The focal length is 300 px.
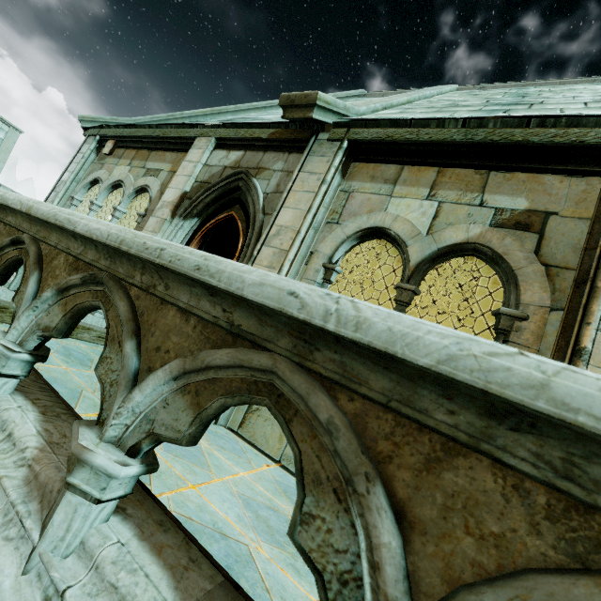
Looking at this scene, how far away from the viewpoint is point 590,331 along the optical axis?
2.30 metres

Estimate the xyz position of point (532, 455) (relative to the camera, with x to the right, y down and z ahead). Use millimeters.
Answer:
(436, 292, 564)

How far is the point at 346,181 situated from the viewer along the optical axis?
401 centimetres

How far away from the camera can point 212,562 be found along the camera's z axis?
1.22 metres

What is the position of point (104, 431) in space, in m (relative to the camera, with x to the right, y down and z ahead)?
(-0.66, 0.44, 1.02)

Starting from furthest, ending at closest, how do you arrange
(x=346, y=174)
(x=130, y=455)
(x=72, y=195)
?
(x=72, y=195) > (x=346, y=174) > (x=130, y=455)

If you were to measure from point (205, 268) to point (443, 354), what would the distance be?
0.71 meters

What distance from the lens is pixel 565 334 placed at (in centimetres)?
249

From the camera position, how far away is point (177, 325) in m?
1.10

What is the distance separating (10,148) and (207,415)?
36.0 m

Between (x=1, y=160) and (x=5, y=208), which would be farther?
(x=1, y=160)

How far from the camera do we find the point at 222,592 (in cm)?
97

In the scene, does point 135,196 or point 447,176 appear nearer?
point 447,176

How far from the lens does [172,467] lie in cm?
218

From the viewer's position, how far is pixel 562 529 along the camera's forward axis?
54 cm

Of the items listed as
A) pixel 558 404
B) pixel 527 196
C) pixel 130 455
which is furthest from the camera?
pixel 527 196

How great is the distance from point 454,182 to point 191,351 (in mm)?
3495

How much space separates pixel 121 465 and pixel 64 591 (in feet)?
1.13

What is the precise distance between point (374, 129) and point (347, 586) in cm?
439

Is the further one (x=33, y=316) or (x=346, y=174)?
(x=346, y=174)

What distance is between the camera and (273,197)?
4309 millimetres

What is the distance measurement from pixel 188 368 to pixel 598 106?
548cm

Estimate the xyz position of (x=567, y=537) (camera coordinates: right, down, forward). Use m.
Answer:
(0.47, 0.42, 0.53)
